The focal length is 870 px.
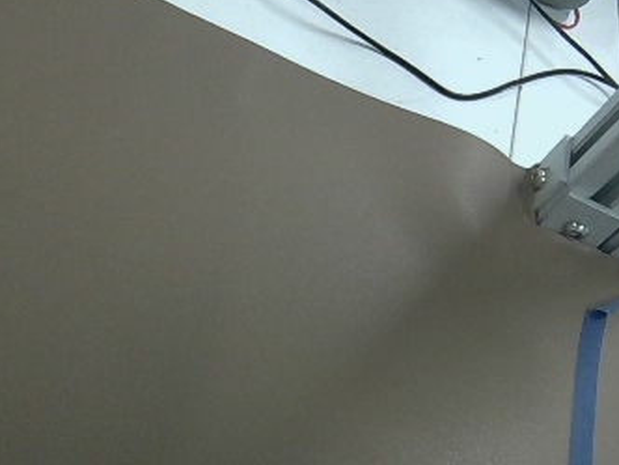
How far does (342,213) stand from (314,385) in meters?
0.071

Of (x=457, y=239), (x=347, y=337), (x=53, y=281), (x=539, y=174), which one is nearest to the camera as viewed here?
(x=53, y=281)

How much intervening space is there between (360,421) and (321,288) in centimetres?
4.9

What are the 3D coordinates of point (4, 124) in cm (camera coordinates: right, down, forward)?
(-9.7, -3.4, 28.9)

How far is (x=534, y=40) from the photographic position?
61.1cm

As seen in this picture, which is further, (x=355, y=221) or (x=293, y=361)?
(x=355, y=221)

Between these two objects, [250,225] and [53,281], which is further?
[250,225]

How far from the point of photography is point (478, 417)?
29.0 centimetres

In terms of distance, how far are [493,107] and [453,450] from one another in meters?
0.324

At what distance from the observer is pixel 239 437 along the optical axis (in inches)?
10.09

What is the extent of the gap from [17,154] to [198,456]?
11.3 centimetres

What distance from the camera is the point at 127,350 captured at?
0.854 feet

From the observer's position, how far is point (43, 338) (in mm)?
253

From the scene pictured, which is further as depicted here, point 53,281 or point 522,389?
point 522,389

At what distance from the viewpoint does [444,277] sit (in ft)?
1.046

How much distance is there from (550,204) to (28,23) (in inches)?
8.06

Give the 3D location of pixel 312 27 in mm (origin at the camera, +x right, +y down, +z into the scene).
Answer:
(2, -123, 537)

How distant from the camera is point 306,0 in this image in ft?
1.801

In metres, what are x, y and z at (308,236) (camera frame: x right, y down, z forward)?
(0.000, 0.001, 0.307)

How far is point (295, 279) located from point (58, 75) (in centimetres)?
10.6

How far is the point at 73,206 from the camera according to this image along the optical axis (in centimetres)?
28.1

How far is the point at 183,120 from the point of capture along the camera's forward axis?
0.316m

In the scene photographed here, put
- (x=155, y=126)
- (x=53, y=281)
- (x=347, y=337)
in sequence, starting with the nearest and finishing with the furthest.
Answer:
(x=53, y=281)
(x=347, y=337)
(x=155, y=126)
